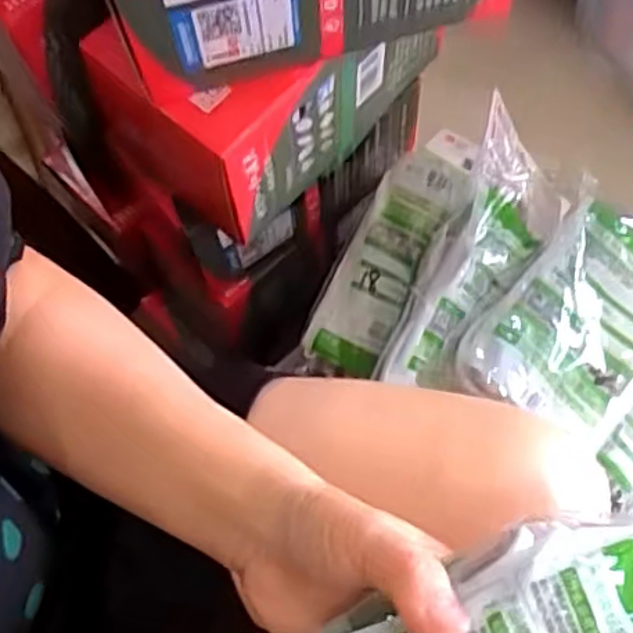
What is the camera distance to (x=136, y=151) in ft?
1.81

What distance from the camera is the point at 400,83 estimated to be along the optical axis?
1.888ft

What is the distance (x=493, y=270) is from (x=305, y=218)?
0.16 meters

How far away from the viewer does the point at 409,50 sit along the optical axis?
0.54 m

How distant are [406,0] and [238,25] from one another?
0.313 ft

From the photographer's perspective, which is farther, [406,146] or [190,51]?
[406,146]

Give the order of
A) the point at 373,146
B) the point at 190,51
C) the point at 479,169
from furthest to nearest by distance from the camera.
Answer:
the point at 373,146, the point at 479,169, the point at 190,51

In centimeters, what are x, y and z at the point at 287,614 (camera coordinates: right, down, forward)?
(-1.2, 12.3, 32.3)

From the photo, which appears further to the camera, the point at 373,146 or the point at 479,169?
the point at 373,146

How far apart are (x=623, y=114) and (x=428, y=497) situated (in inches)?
29.82

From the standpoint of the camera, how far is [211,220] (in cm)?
55.2

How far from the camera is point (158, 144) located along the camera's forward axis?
50.4 cm

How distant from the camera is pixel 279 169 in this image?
51.2cm

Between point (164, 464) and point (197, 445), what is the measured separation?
20 mm

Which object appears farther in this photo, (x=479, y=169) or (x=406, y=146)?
(x=406, y=146)

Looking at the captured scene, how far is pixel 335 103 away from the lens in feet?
1.68

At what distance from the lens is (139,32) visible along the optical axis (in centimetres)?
40.5

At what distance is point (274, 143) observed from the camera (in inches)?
18.91

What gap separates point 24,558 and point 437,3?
355mm

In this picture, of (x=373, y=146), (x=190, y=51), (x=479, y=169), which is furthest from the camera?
(x=373, y=146)

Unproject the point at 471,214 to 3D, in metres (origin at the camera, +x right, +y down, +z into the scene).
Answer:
(0.114, -0.075, 0.574)

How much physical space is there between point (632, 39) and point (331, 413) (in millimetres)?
770

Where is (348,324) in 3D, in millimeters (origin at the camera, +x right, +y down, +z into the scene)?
(26, 7, 613)
